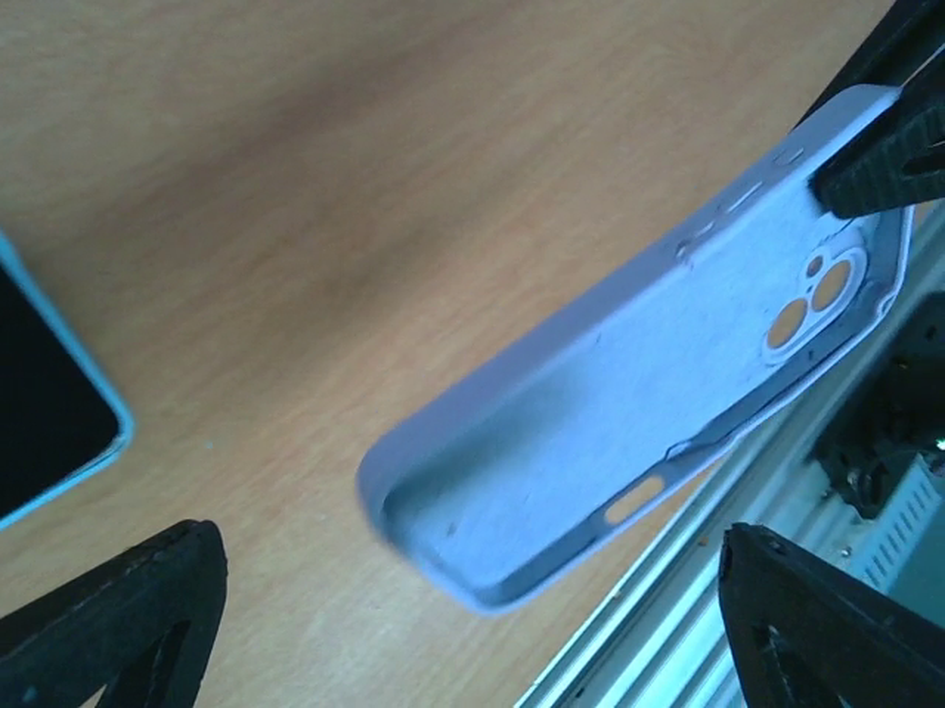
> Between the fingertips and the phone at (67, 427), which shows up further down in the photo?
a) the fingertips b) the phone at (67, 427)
a
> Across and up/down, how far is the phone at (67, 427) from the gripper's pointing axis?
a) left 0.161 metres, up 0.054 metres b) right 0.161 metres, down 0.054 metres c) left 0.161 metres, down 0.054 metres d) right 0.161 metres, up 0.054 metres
c
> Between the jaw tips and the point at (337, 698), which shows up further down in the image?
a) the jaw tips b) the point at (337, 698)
b
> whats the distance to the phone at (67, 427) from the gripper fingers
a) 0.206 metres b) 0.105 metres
a
